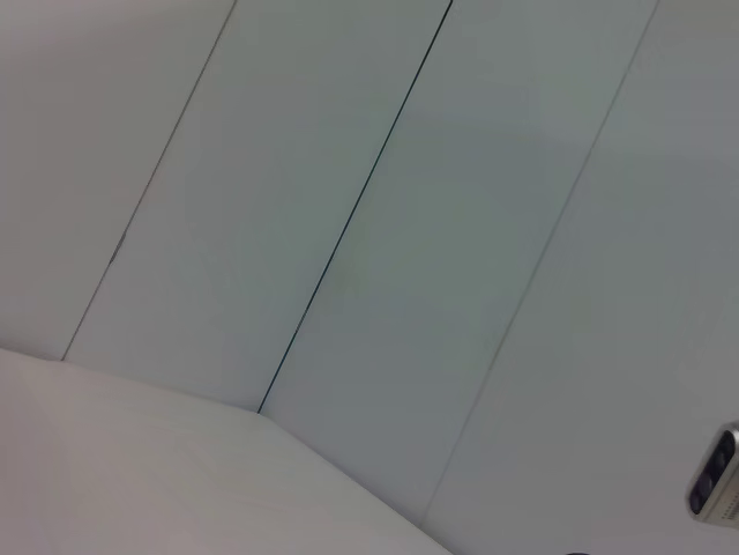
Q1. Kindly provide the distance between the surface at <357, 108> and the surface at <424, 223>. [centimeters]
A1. 24.0 cm

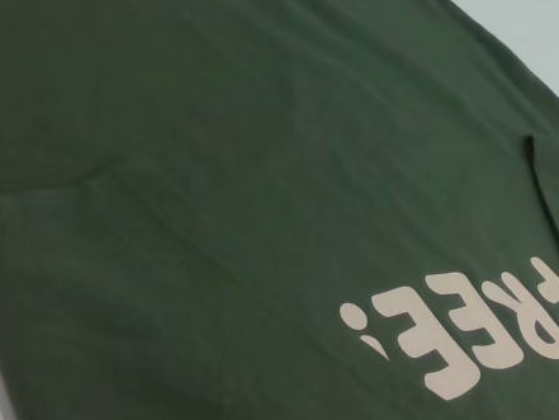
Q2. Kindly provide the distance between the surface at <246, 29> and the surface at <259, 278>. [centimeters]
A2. 19.3 cm

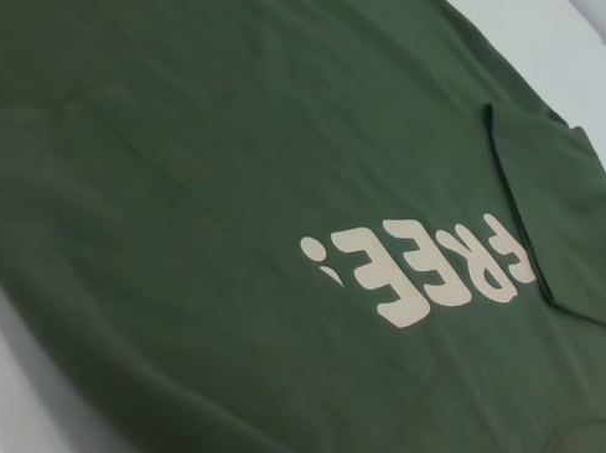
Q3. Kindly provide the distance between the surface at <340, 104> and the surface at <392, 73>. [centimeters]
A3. 8.1 cm

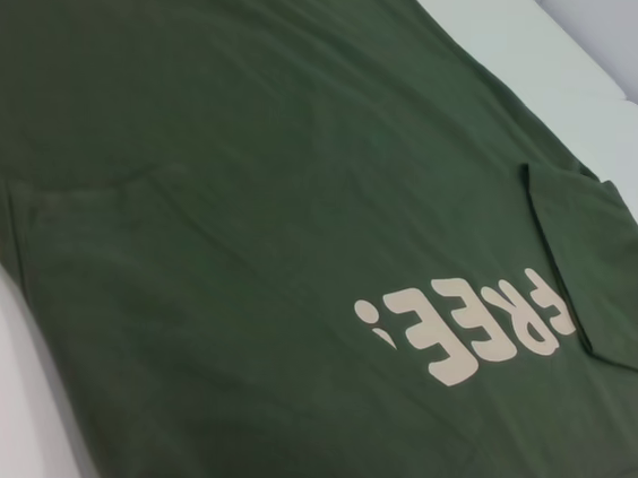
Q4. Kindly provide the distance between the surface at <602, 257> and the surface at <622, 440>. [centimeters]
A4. 16.4 cm

